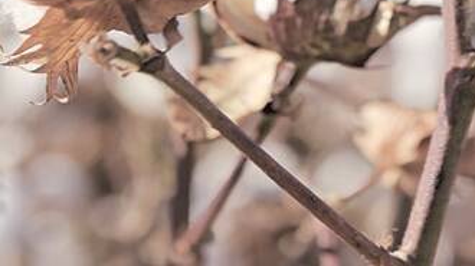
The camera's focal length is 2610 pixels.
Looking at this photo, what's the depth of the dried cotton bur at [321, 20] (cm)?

61.0cm.

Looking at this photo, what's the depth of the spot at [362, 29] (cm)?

60.7cm.

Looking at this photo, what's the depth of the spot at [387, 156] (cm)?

67.2cm.

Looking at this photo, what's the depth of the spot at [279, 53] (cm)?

61.8cm.

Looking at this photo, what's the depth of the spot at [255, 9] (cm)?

61.9cm.

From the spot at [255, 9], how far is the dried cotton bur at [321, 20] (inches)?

0.7in.

